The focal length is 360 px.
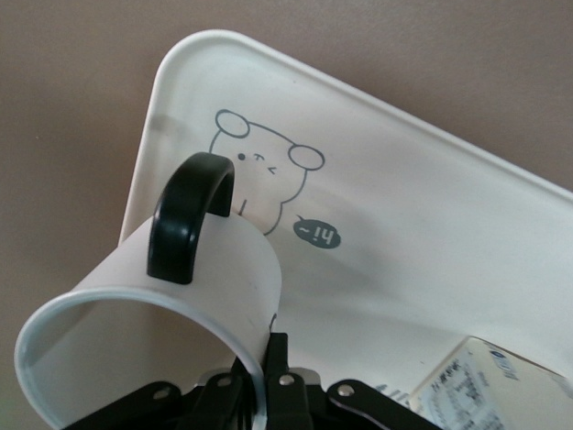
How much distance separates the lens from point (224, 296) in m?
0.13

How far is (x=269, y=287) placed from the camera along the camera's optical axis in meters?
0.17

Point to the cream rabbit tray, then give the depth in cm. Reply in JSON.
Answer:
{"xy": [432, 233], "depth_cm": 19.1}

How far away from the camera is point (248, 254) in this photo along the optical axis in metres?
0.16

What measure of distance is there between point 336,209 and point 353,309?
68mm

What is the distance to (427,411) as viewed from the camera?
22.2cm

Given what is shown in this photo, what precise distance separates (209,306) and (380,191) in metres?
0.11

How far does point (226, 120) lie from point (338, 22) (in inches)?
2.71

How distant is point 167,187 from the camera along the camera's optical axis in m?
0.11

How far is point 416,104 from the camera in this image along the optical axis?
0.17m

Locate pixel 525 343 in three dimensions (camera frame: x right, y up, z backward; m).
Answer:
(0.146, -0.078, -0.213)

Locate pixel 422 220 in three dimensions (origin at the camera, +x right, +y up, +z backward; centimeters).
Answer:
(7.2, -0.3, -18.9)

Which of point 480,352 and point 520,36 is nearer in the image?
point 520,36

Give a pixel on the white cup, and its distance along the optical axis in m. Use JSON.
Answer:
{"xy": [167, 306], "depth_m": 0.112}

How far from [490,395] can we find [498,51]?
17.0cm

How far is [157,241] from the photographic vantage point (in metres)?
0.11

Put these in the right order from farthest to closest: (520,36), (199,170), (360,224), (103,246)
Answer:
(103,246) > (360,224) > (520,36) > (199,170)

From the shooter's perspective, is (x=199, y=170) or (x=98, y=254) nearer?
(x=199, y=170)

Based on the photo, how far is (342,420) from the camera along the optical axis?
0.340 ft
